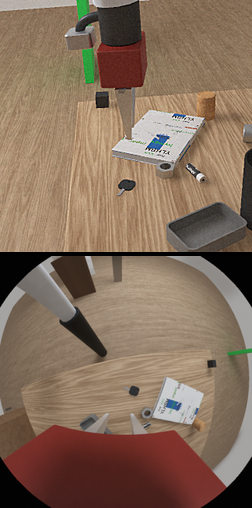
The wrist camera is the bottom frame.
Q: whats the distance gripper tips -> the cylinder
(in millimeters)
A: 329 mm
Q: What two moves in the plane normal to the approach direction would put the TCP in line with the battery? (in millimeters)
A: 78 mm to the right / 91 mm down
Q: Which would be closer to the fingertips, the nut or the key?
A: The key
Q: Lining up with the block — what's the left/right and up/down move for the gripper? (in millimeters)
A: 359 mm to the right / 124 mm up
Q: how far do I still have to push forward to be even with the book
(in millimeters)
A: 118 mm
